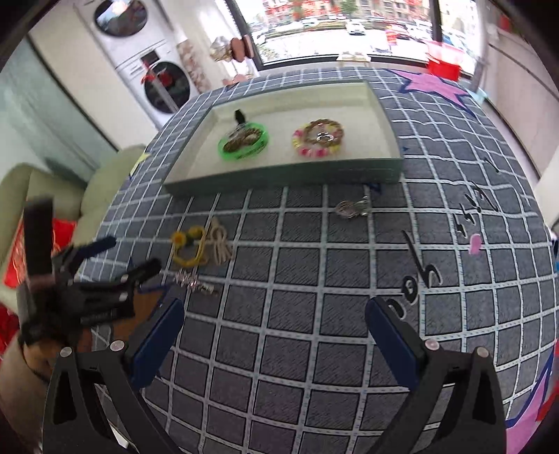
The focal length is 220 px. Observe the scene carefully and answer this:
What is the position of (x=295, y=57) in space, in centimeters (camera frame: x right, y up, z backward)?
(20.2, 171.6, -148.3)

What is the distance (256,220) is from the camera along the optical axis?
21.9 cm

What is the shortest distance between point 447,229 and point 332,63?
2.023 metres

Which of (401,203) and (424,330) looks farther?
(401,203)

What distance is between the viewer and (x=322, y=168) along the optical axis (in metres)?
0.194

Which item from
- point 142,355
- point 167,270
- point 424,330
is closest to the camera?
point 142,355

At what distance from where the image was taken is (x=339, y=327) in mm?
149

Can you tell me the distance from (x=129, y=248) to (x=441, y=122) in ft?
1.646

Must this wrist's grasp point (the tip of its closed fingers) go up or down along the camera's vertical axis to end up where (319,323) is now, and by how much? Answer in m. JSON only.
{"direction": "down", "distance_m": 0.029}

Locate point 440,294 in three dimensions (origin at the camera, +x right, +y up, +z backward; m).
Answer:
(0.136, -0.046, -0.132)

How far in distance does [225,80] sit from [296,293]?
79.00 inches

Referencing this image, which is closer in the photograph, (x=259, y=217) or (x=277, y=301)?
(x=277, y=301)

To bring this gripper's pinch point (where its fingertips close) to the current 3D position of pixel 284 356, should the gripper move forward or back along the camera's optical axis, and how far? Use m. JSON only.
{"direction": "forward", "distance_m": 0.020}

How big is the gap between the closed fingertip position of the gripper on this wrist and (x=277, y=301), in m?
0.046

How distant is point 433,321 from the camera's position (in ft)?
0.409

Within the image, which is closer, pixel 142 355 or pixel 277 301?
pixel 142 355

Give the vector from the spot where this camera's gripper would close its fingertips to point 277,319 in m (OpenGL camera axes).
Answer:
(0.002, -0.029, -0.036)

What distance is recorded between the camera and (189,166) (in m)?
0.303

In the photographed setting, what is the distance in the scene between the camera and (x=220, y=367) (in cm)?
15.7

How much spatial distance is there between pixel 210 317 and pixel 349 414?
147 millimetres

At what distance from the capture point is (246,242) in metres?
0.209

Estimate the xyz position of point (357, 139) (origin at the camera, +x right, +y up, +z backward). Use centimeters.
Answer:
(10.5, 12.4, -23.3)

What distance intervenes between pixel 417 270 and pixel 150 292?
27.6 cm

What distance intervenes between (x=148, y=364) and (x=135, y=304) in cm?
19.7

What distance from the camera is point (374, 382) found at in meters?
0.119

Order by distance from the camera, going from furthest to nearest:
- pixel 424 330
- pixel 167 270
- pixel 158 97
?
pixel 158 97 → pixel 167 270 → pixel 424 330

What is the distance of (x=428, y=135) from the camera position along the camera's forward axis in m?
0.207
